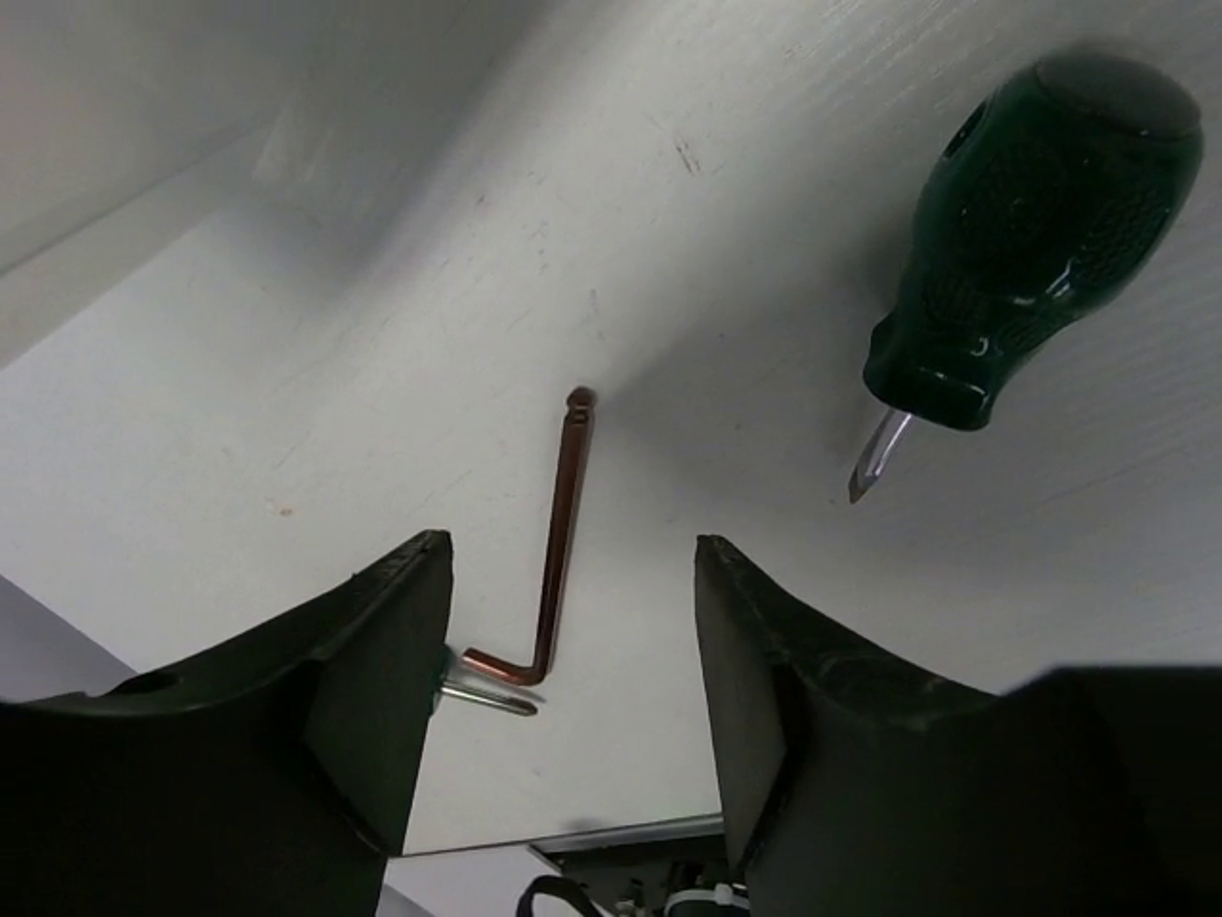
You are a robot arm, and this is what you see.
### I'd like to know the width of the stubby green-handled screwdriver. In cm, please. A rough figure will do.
3 centimeters

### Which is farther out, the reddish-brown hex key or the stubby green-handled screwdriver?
The reddish-brown hex key

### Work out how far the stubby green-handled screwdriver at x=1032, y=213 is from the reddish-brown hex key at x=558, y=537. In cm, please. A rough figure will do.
15 centimeters

